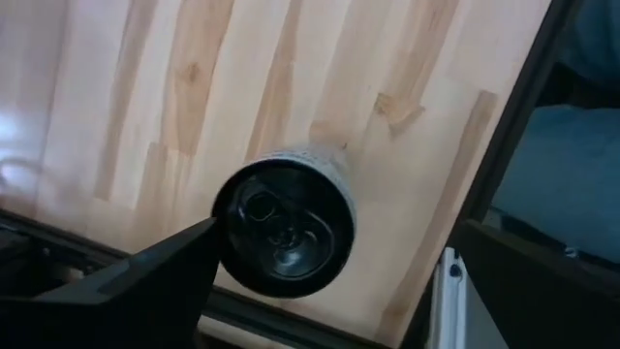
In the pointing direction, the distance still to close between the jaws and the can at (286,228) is seven millimetres.
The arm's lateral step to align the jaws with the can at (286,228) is twenty millimetres left.
